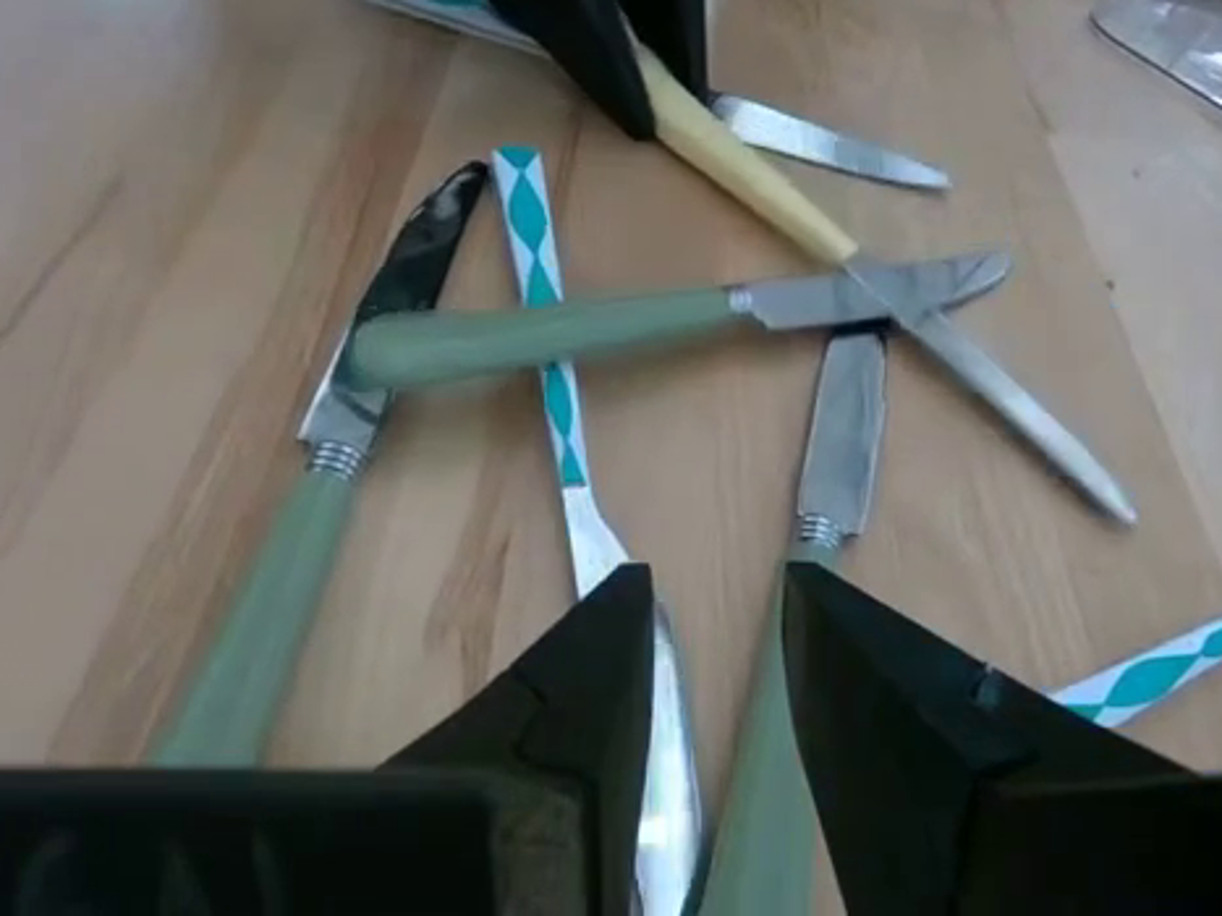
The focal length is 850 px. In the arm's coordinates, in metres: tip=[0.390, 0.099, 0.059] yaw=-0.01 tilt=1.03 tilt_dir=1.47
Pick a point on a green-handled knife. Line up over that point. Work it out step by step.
Green-handled knife: at (830, 459)
Spot straight below the gripper: (628, 759)
Error right in the image ≈ 0.050 m
Error up in the image ≈ 0.078 m
Image right, in the arm's axes = (cos(yaw), sin(yaw)) = (cos(-0.01), sin(-0.01)) = (1.000, -0.010)
Image up, in the arm's axes = (-sin(yaw), cos(yaw)) = (0.010, 1.000)
Move = error right · image right + error up · image up = 0.050 · (1.000, -0.010) + 0.078 · (0.010, 1.000) = (0.051, 0.077) m
New position = tip + move = (0.390, 0.099) + (0.051, 0.077) = (0.441, 0.176) m
Distance to move = √(0.051² + 0.077²) = 0.092 m
Lined up before the move (within 0.02 m)? 0.092 ≥ 0.02, so no
